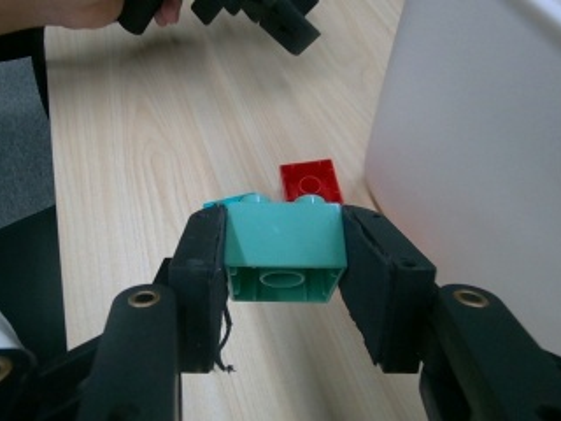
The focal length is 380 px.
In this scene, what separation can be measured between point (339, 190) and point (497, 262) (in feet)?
0.298

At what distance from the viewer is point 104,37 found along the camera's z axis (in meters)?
0.328

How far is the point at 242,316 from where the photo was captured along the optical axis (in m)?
0.203

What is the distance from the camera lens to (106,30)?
334 millimetres

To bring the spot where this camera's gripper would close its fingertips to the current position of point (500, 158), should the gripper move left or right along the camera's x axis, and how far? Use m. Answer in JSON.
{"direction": "right", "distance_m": 0.068}

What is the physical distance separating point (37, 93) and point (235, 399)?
51.75 inches

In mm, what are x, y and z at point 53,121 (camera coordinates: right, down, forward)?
(-173, -67, 275)

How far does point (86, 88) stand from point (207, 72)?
0.098 m

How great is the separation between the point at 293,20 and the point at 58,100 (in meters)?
0.191

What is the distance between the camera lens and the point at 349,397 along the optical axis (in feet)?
0.604

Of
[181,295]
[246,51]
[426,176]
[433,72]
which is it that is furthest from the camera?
[246,51]

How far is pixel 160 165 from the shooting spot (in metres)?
0.255

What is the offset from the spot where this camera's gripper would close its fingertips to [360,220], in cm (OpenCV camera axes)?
(1.9, -0.4, -1.9)

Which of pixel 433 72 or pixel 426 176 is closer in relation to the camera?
pixel 433 72

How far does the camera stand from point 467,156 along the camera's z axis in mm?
139

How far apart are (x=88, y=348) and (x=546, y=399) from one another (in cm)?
6.8

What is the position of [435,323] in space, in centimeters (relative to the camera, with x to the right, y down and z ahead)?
(2.8, 2.1, 7.2)

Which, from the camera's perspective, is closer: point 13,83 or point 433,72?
point 433,72

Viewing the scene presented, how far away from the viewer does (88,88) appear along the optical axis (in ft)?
0.965

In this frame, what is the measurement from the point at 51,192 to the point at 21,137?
0.248 meters

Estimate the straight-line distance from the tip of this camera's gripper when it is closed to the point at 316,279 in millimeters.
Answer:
19

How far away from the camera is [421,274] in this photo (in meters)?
0.073

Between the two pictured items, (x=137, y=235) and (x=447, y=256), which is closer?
(x=447, y=256)

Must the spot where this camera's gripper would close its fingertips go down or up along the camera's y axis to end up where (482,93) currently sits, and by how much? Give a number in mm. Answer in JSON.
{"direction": "up", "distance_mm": 42}

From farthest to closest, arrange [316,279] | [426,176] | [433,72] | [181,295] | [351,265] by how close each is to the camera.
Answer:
[426,176] → [433,72] → [316,279] → [351,265] → [181,295]

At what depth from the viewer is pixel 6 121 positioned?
1089 mm

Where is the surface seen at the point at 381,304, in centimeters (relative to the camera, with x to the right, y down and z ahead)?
(2.0, 1.9, 7.8)
